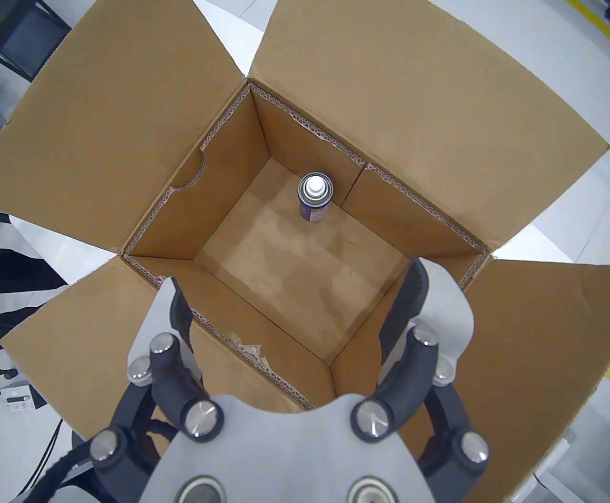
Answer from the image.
**For this image, is the can at (314, 196) less than 12 cm away from the camera?
[a] No
[b] Yes**
[a]

**How far back from the lens is the point at (293, 122)?
[a] 24.3 cm
[b] 53.4 cm**
[a]

**Please determine how far apart the can at (314, 196) and the point at (105, 279) are.
[a] 14.8 cm
[b] 38.5 cm
[c] 23.9 cm**
[c]

**What depth does the camera see the point at (105, 279) at?
[a] 12.8 cm
[b] 22.9 cm
[c] 41.0 cm
[d] 7.1 cm**
[b]

**Range to the point at (486, 210)?
[a] 9.4 cm
[b] 2.1 cm
[c] 4.4 cm
[d] 19.8 cm**
[d]

